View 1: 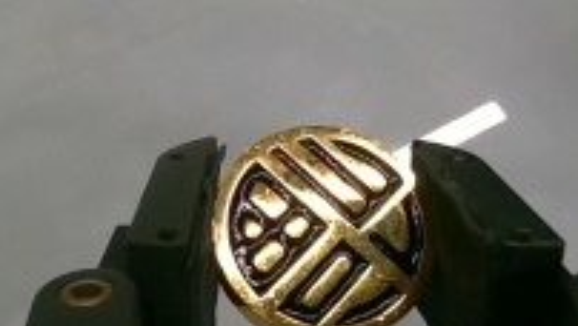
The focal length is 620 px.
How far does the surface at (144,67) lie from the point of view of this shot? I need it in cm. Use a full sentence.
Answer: The distance between the lens and the surface at (144,67) is 19.7 cm.
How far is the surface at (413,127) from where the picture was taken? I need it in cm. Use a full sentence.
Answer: Looking through the camera, the surface at (413,127) is about 20.0 cm away.
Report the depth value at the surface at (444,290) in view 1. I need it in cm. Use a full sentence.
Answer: Along the camera's viewing axis, the surface at (444,290) in view 1 is 9.0 cm out.
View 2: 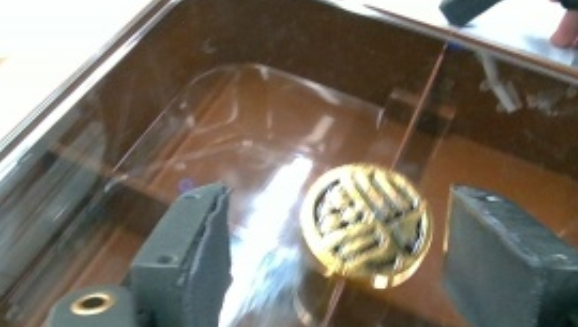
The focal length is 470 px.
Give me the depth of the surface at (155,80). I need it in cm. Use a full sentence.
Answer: From the lens, the surface at (155,80) is about 23.4 cm away.
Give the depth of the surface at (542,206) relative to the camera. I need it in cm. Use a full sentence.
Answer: Seen from the camera, the surface at (542,206) lies at a depth of 22.5 cm.
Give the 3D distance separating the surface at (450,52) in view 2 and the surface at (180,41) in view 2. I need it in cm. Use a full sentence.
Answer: The real-world distance between the surface at (450,52) in view 2 and the surface at (180,41) in view 2 is approximately 13.1 cm.
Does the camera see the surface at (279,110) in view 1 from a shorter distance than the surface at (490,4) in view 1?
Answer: yes
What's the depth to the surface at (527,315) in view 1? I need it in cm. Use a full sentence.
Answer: The scene depth at the surface at (527,315) in view 1 is 7.7 cm.
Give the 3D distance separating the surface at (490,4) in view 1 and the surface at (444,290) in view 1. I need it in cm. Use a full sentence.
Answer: Measured in 3D, the distance from the surface at (490,4) in view 1 to the surface at (444,290) in view 1 is 16.4 cm.
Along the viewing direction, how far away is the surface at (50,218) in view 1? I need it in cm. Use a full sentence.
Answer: The surface at (50,218) in view 1 sits 17.2 cm from the camera.
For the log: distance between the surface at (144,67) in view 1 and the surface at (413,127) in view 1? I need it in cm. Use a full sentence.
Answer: The direct distance between the surface at (144,67) in view 1 and the surface at (413,127) in view 1 works out to 8.8 cm.
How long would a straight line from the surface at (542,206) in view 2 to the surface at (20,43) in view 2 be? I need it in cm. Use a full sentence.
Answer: The estimated distance from the surface at (20,43) in view 2 to the surface at (542,206) in view 2 is 32.6 cm.
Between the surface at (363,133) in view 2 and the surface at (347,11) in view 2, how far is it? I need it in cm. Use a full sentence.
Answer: The Euclidean distance from the surface at (347,11) in view 2 to the surface at (363,133) in view 2 measures 6.2 cm.
